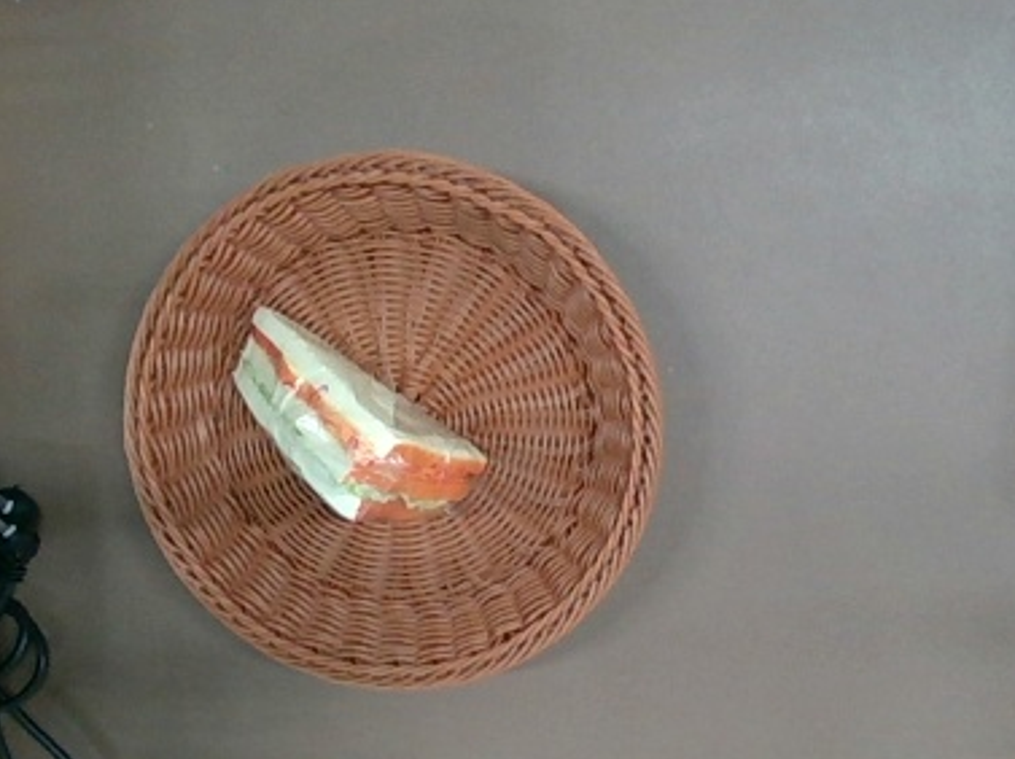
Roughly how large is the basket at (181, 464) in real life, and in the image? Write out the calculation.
True size ≈ 29.3 cm
Edge pixels: (125, 421), (660, 421)
Size in pixels = 660 - 125 = 535 px
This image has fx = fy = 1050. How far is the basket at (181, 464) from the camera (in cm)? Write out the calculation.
Depth = focal length × true size / size in pixels = 1050 × 29.3 / 535 = 57.5 cm
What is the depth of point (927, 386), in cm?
61.2
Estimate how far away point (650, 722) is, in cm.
65.9
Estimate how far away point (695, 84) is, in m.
0.578
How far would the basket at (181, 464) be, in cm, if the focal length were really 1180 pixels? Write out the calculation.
Depth = focal length × true size / size in pixels = 1180 × 29.3 / 535 = 64.6 cm
